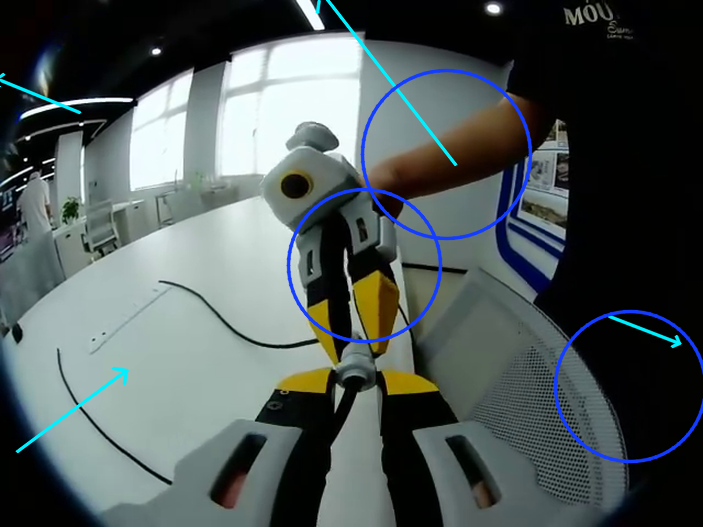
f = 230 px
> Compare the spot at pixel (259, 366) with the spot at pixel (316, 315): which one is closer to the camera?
The spot at pixel (316, 315)
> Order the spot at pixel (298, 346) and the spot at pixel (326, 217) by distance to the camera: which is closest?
The spot at pixel (326, 217)
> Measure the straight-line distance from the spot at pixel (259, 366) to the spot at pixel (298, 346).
About 7.4 centimetres
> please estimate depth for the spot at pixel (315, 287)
About 17.6 centimetres
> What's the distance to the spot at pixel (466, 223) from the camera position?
About 219.9 centimetres
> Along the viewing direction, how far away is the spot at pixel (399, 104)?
About 187.0 centimetres
